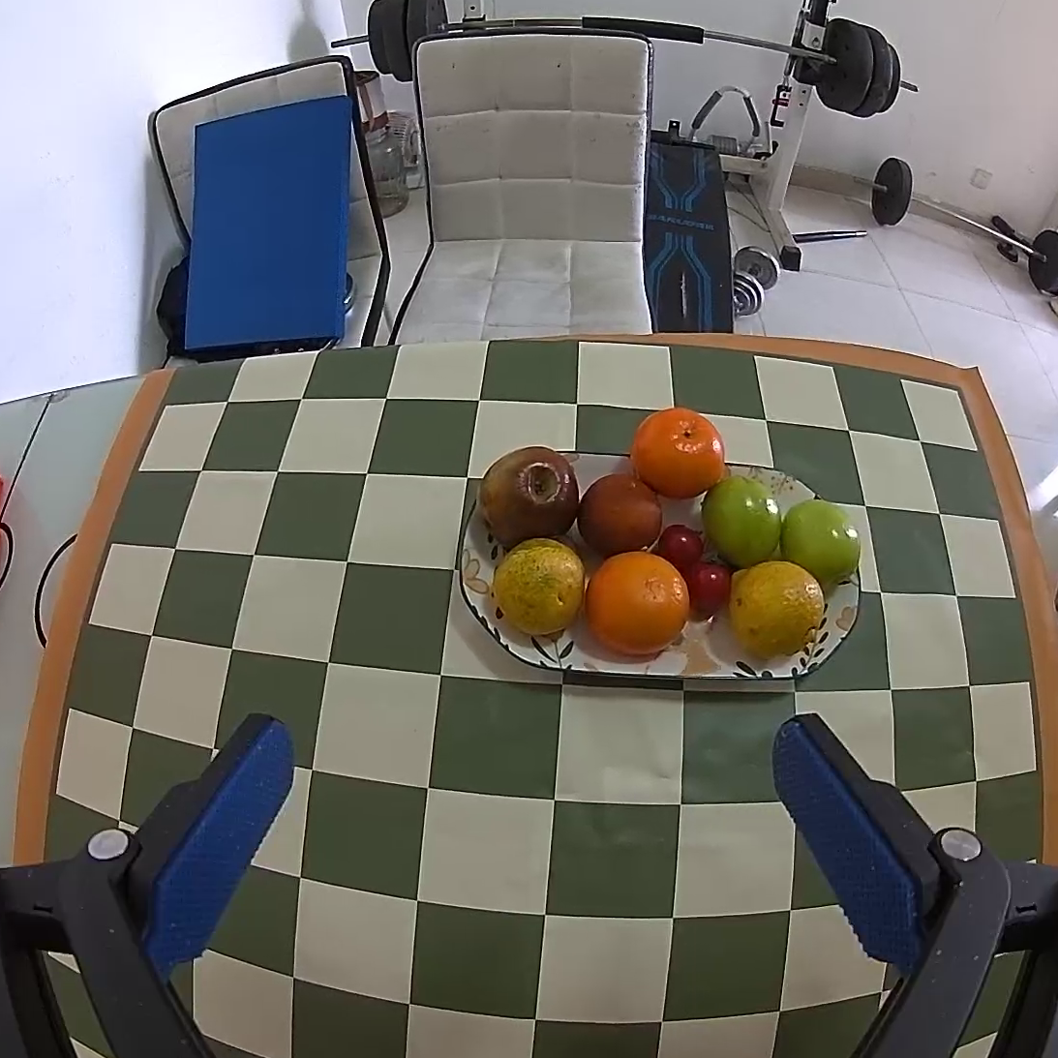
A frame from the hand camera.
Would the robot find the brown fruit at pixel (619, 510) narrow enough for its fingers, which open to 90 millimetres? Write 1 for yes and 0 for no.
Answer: 1
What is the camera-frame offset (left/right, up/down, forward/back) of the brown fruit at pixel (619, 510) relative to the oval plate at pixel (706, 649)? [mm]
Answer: left 59 millimetres, up 91 millimetres and back 4 millimetres
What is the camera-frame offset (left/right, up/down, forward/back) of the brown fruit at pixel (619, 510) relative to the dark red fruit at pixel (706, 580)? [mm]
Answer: left 58 millimetres, up 45 millimetres and back 5 millimetres
